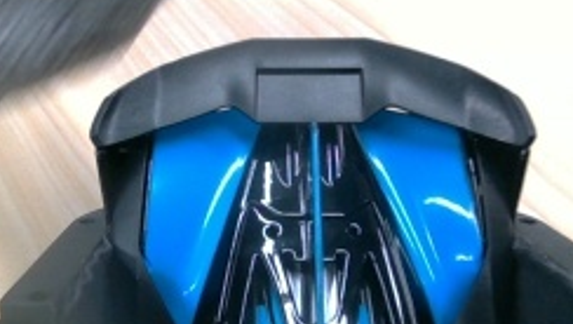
(1) Which one is closer up, the surface at (564, 8) or the surface at (367, 62)?
Solution: the surface at (367, 62)
(2) depth of the surface at (116, 322)
Solution: 7.5 centimeters
(3) If I'm looking through this camera, how far away is the surface at (534, 238)?
Solution: 8.1 centimeters
